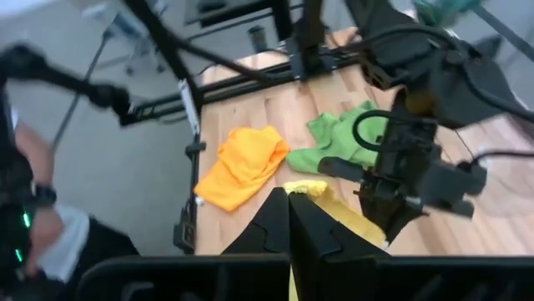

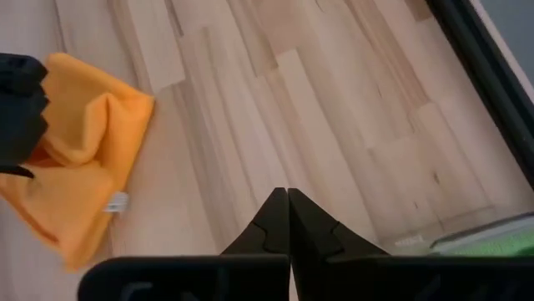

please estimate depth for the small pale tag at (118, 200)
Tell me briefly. 28.0 centimetres from the camera.
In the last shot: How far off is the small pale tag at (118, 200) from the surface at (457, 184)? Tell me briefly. Close to 32.5 centimetres.
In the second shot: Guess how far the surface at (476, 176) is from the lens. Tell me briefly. Close to 23.2 centimetres.
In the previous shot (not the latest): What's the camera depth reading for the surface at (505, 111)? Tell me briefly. 23.3 centimetres or so.
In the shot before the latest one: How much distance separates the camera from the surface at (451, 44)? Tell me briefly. 25.9 centimetres from the camera.
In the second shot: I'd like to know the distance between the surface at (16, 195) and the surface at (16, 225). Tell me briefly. That's roughly 4.4 centimetres.
